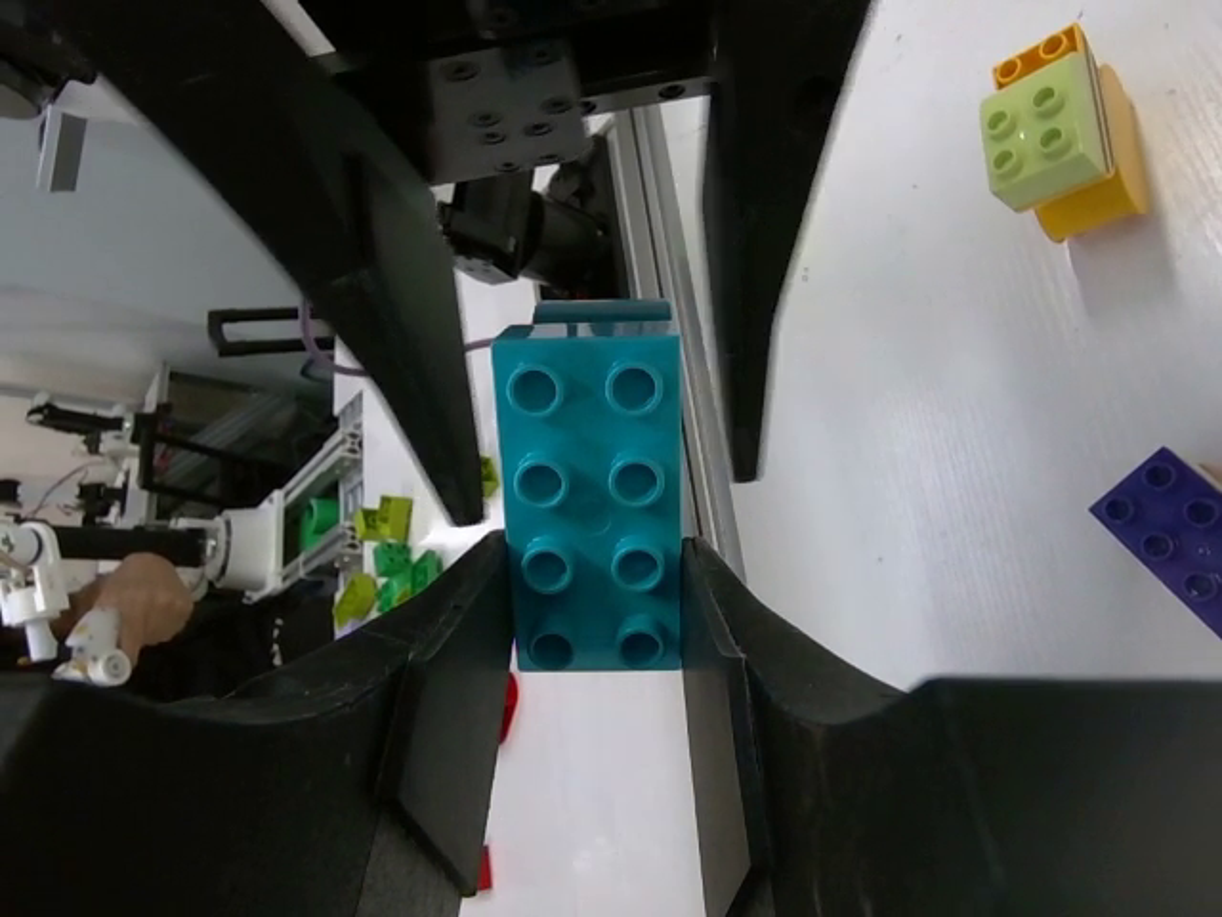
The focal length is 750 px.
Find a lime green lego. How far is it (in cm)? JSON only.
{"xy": [1041, 125], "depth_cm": 26.1}
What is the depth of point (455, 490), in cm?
15.4
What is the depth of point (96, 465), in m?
2.679
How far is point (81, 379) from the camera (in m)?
2.773
